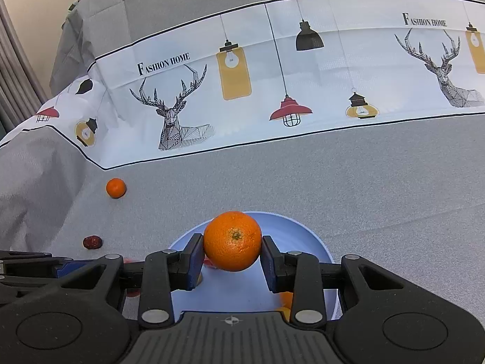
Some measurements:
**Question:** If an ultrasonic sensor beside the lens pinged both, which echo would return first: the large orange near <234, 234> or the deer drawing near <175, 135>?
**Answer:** the large orange

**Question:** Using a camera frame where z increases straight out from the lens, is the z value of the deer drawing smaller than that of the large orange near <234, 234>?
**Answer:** no

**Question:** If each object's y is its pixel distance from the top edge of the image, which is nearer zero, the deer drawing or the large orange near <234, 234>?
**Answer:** the deer drawing

